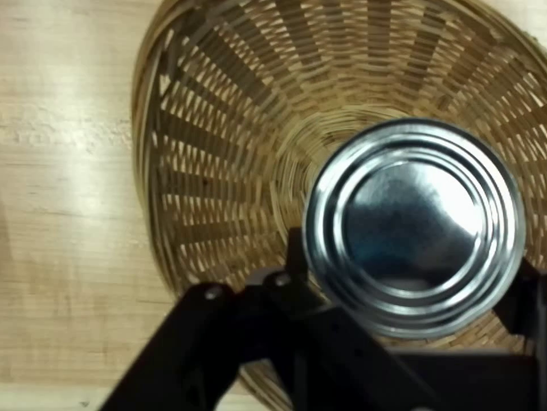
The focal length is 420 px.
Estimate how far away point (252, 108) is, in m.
0.21
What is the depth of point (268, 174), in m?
0.22
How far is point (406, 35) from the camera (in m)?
0.18
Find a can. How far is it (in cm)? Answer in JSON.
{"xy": [415, 221], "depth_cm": 12.2}
